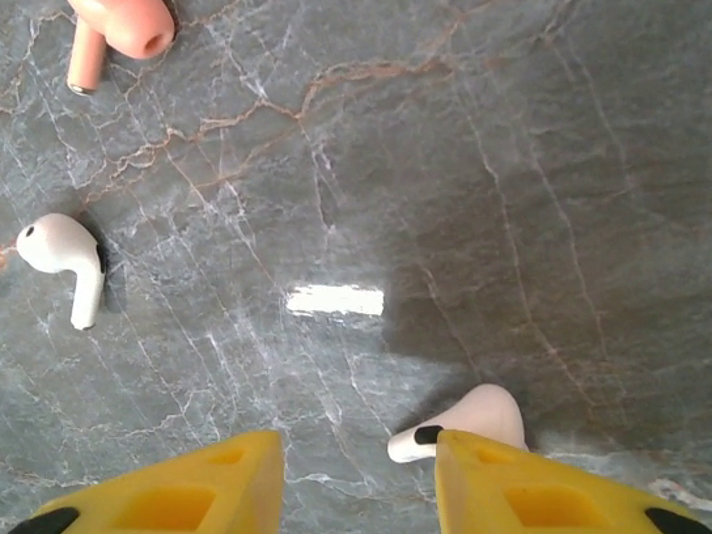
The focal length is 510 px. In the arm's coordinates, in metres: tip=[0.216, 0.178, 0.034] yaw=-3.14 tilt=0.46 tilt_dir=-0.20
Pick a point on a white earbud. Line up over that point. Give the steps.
White earbud: pixel (475, 418)
Going straight down, the gripper lands at: (400, 393)
Offset right in the image ≈ 0.017 m
Offset up in the image ≈ 0.003 m
Image right, in the arm's axes = (cos(yaw), sin(yaw)) = (cos(-3.14), sin(-3.14)) = (-1.000, -0.002)
Image up, in the arm's axes = (-sin(yaw), cos(yaw)) = (0.002, -1.000)
Move = offset right × image right + offset up × image up = 0.017 × (-1.000, -0.002) + 0.003 × (0.002, -1.000) = (-0.017, -0.003) m
Target = tip + move = (0.216, 0.178) + (-0.017, -0.003) = (0.199, 0.175) m
Distance to move = √((-0.017)² + (-0.003)²) = 0.017 m
Lined up to begin with (within 0.02 m)? 0.017 < 0.02, so yes
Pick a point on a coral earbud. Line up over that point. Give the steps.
Coral earbud: pixel (111, 9)
Going straight down, the gripper lands at: (400, 393)
Offset right in the image ≈ -0.054 m
Offset up in the image ≈ 0.076 m
Image right, in the arm's axes = (cos(yaw), sin(yaw)) = (cos(-3.14), sin(-3.14)) = (-1.000, -0.002)
Image up, in the arm's axes = (-sin(yaw), cos(yaw)) = (0.002, -1.000)
Move = offset right × image right + offset up × image up = -0.054 × (-1.000, -0.002) + 0.076 × (0.002, -1.000) = (0.054, -0.076) m
Target = tip + move = (0.216, 0.178) + (0.054, -0.076) = (0.270, 0.102) m
Distance to move = √(0.054² + (-0.076)²) = 0.093 m
Lined up to begin with (within 0.02 m)? 0.093 ≥ 0.02, so no
